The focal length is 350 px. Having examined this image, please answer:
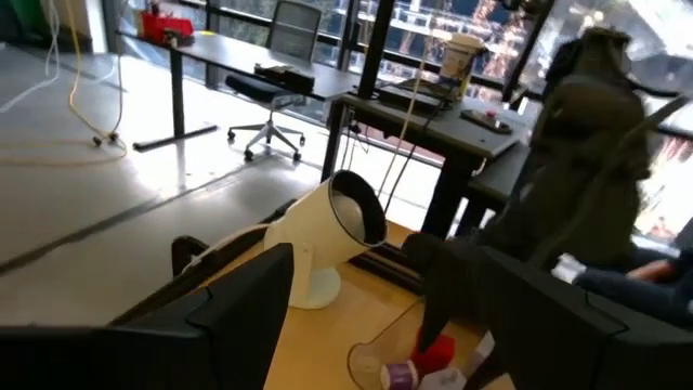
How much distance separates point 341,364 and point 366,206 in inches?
7.93

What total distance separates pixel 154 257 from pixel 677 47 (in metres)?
3.534

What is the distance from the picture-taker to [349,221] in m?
0.447

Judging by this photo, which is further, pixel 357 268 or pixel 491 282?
pixel 357 268

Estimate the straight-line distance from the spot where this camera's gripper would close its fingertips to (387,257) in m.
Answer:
0.512

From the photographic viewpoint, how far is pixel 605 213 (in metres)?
0.223

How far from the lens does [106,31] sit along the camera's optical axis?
4.087 meters

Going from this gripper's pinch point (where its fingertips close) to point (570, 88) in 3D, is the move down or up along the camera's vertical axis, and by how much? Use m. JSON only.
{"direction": "up", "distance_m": 0.110}

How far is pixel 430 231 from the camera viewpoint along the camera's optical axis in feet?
3.116

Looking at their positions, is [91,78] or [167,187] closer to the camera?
[167,187]

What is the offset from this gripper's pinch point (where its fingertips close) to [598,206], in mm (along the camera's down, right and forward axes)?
(-14, 151, 115)

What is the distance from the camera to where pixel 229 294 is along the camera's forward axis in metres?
0.071

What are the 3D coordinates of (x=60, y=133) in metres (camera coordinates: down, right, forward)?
(-0.454, -2.038, 2.438)

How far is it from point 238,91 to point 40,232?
1.474 meters

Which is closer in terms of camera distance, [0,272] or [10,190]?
[0,272]

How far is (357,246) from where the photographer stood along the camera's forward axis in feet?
1.411

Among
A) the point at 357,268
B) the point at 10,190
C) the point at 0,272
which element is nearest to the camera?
the point at 357,268

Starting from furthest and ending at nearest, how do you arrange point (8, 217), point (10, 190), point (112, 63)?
1. point (112, 63)
2. point (10, 190)
3. point (8, 217)

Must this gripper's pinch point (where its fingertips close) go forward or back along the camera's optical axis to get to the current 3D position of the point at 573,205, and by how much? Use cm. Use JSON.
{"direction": "forward", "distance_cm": 12.3}

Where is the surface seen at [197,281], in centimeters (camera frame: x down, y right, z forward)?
(11.6, -21.3, 48.9)

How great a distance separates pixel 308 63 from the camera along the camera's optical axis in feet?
7.794

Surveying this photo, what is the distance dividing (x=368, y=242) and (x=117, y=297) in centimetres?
141.8

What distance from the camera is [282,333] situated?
0.454 m

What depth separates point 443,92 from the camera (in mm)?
1130

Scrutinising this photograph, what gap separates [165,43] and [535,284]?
245.6 centimetres

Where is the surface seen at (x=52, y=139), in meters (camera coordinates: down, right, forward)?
(-0.403, -2.023, 2.359)

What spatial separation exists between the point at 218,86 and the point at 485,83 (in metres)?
2.716
